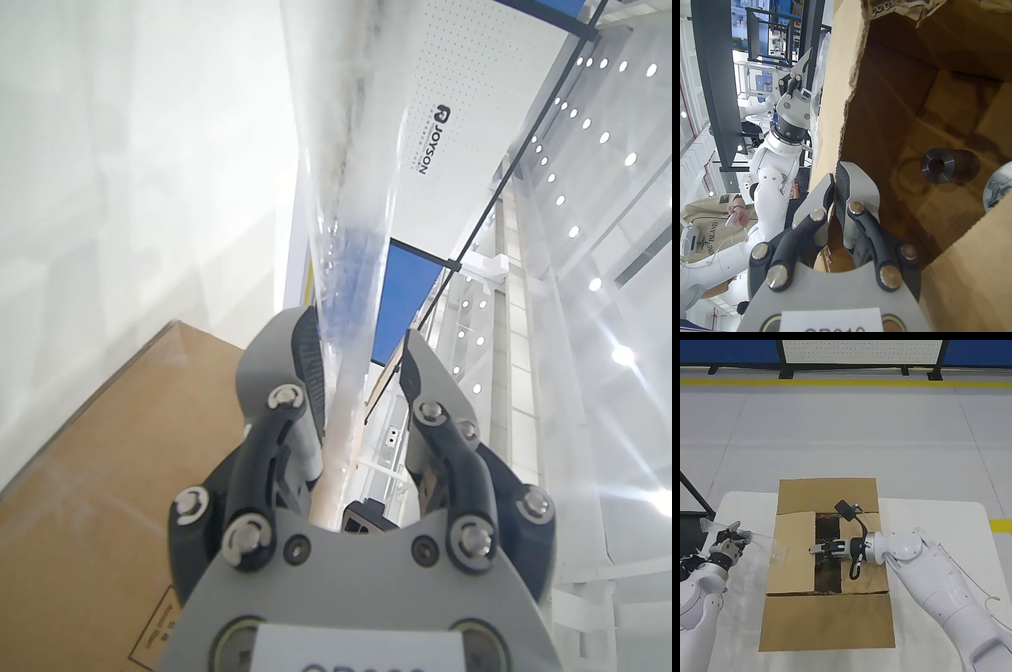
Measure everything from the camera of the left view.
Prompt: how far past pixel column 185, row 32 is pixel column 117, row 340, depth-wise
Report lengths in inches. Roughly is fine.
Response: 2 inches

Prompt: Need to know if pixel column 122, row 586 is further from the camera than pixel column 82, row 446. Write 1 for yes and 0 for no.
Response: 0

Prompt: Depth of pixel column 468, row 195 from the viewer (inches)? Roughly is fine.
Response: 77 inches

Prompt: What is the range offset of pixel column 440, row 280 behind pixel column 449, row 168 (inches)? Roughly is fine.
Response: 23 inches

